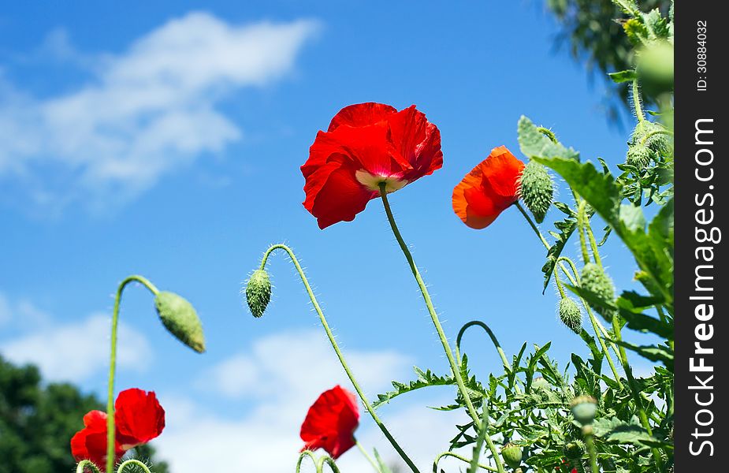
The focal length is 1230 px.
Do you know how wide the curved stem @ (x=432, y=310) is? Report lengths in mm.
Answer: 3 millimetres.
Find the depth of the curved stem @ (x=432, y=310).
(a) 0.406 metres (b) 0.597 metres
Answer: b
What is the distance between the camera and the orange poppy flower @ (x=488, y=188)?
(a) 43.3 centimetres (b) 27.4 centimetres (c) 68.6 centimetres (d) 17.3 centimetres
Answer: c
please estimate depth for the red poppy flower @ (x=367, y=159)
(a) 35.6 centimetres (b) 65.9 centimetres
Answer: b
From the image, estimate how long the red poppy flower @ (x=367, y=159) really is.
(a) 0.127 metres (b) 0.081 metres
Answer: b
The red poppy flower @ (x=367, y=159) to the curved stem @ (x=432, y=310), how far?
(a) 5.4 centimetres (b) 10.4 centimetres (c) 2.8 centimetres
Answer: b
